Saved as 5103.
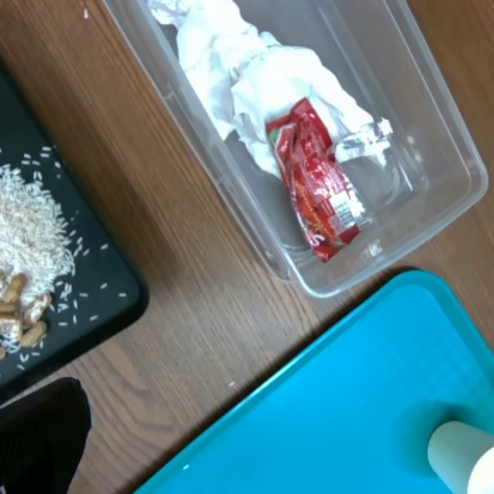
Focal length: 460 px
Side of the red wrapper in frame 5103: right.
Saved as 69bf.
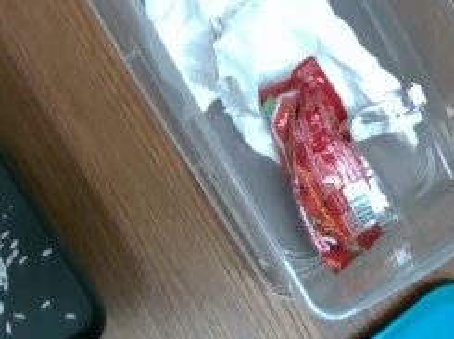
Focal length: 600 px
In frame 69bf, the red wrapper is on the right.
